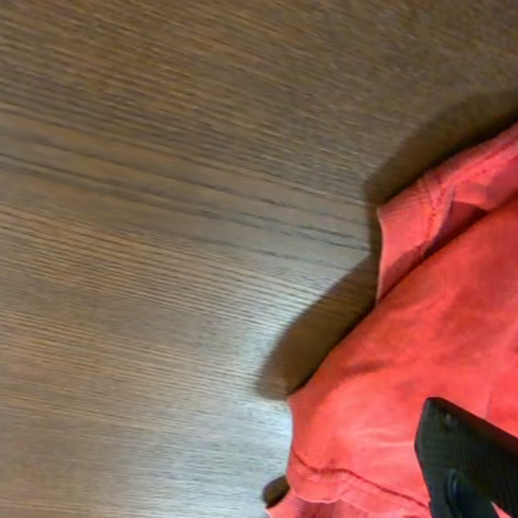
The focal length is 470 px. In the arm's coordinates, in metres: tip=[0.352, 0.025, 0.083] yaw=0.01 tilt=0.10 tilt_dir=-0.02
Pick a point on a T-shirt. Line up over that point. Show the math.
T-shirt: pixel (504, 330)
Going straight down, the gripper lands at: (168, 239)
Gap right in the picture ≈ 0.127 m
Gap up in the picture ≈ -0.028 m
Picture right, in the arm's axes = (cos(yaw), sin(yaw)) = (cos(0.01), sin(0.01)) = (1.000, 0.010)
Picture up, in the arm's axes = (-sin(yaw), cos(yaw)) = (-0.010, 1.000)
Move = gap right × picture right + gap up × picture up = 0.127 × (1.000, 0.010) + (-0.028) × (-0.010, 1.000) = (0.127, -0.027) m
Target = tip + move = (0.352, 0.025) + (0.127, -0.027) = (0.479, -0.002) m
Distance to move = √(0.127² + (-0.027)²) = 0.130 m
Lined up before moving (within 0.02 m)? 0.130 ≥ 0.02, so no
